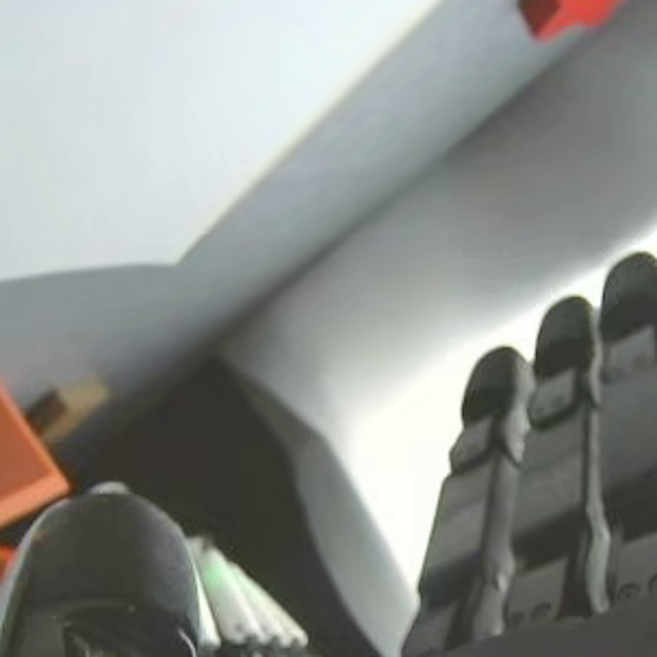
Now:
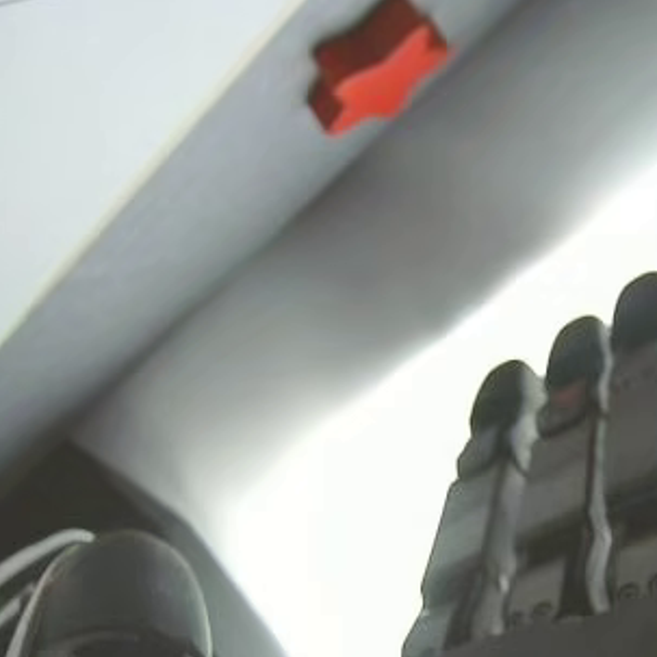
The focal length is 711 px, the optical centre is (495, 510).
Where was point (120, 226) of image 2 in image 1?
[327, 122]
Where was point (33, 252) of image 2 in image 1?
[254, 139]
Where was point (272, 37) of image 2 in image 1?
out of view
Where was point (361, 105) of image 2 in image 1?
[571, 9]
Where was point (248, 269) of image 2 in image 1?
[410, 188]
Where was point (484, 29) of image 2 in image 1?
out of view
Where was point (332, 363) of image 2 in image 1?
[483, 288]
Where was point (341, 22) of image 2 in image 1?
out of view
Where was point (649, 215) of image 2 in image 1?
out of view
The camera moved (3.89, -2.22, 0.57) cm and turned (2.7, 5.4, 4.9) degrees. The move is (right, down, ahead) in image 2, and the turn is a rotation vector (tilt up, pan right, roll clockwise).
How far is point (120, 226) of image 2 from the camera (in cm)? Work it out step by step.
Same point in image 1: (327, 122)
Lens distortion: small
Corrected for the turn = (327, 122) rotated by (-2.7, -5.4, -4.9) degrees = (228, 172)
Parallax in x = 228 - 120 = 108 px
Pixels from centre = 228 - 495 = -267 px
Depth = (focal length * move right - pixels from centre * move ahead) / parallax = (711 * 3.89 - (-267) * 0.57) / 108 = (2765.79 - (-152.19)) / 108 = 2917.98 / 108 = 27.0 cm
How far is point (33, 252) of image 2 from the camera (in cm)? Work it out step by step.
Same point in image 1: (254, 139)
Lens distortion: small
Corrected for the turn = (254, 139) rotated by (-2.7, -5.4, -4.9) degrees = (153, 192)
Parallax in x = 153 - 33 = 120 px
Pixels from centre = 153 - 495 = -342 px
Depth = (focal length * move right - pixels from centre * move ahead) / parallax = (711 * 3.89 - (-342) * 0.57) / 120 = (2765.79 - (-194.94)) / 120 = 2960.73 / 120 = 24.7 cm
